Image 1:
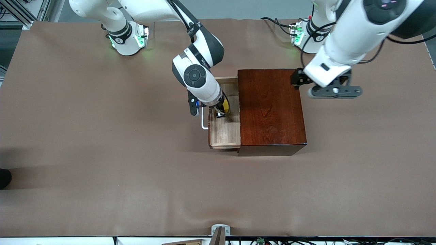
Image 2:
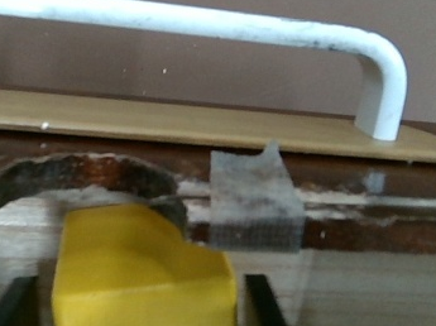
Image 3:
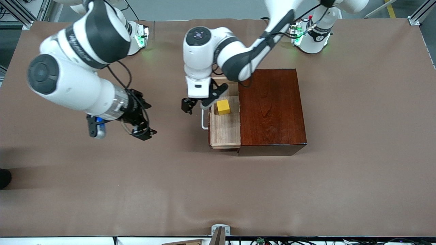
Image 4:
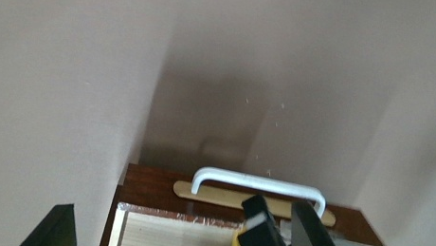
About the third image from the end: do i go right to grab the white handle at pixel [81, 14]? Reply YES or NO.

NO

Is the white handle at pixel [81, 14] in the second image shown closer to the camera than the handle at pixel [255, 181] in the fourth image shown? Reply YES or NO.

YES

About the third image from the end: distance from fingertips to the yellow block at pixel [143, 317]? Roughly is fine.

0.03 meters

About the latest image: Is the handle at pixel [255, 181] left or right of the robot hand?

Right

